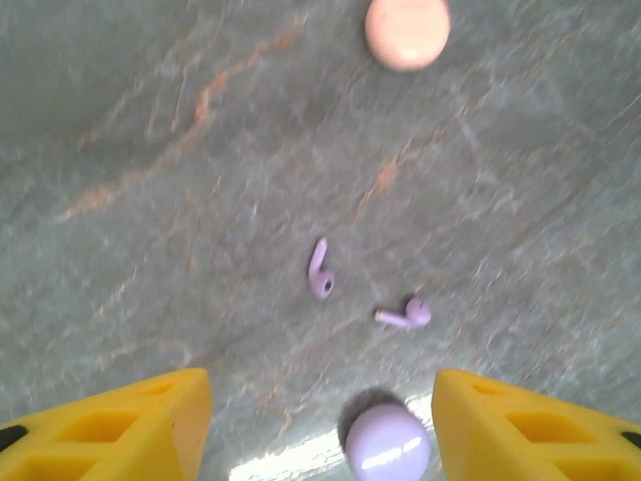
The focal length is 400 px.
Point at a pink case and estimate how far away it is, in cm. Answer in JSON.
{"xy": [408, 33], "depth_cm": 22.1}
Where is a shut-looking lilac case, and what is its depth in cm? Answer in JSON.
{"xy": [388, 443], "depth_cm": 22.1}
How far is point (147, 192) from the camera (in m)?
0.22
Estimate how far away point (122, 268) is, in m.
0.21
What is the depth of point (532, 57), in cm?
25.6
